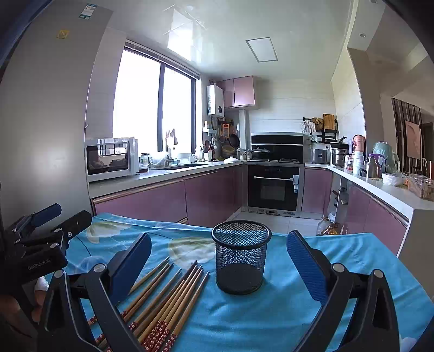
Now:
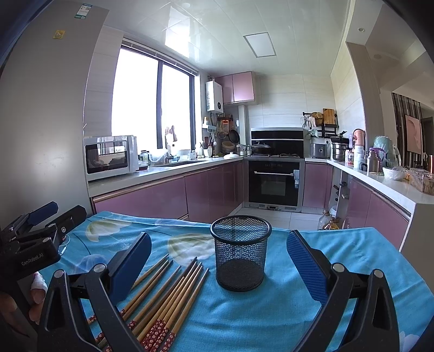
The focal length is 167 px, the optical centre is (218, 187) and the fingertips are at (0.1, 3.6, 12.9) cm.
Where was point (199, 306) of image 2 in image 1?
[199, 308]
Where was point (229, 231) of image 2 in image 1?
[230, 236]
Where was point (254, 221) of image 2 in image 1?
[254, 227]
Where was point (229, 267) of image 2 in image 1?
[229, 271]
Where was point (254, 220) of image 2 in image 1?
[255, 225]
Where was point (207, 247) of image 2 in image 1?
[208, 250]
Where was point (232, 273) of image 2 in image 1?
[232, 276]
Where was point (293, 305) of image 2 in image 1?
[291, 308]
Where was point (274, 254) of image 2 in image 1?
[274, 258]
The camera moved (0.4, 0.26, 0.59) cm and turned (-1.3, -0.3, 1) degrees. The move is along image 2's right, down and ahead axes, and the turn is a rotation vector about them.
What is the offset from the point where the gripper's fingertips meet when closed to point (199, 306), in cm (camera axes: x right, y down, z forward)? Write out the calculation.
Same point in image 1: (199, 308)
Lens distortion: too large to triangulate
Depth by eye ≈ 19.7 cm
Right of the camera ≈ -2.8 cm
Down from the camera ≈ 17.3 cm
From the fingertips = (right, down, depth) - fingertips = (-2.8, 17.3, 19.7) - (0.1, 3.6, 12.9) = (-2.9, 13.7, 6.8) cm
Between the fingers? no
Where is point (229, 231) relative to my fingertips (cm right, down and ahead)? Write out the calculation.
Same point in image 1: (230, 236)
Lens distortion: small
Corrected for the turn = (230, 236) rotated by (1.3, 0.3, -1) degrees = (232, 232)
Parallax in x = 232 - 229 = 3 px, too small to triangulate
Depth by eye ≈ 26.9 cm
Right of the camera ≈ 2.0 cm
Down from the camera ≈ 7.3 cm
From the fingertips = (right, down, depth) - fingertips = (2.0, 7.3, 26.9) - (0.1, 3.6, 12.9) = (1.9, 3.7, 14.0) cm
Between the fingers? no
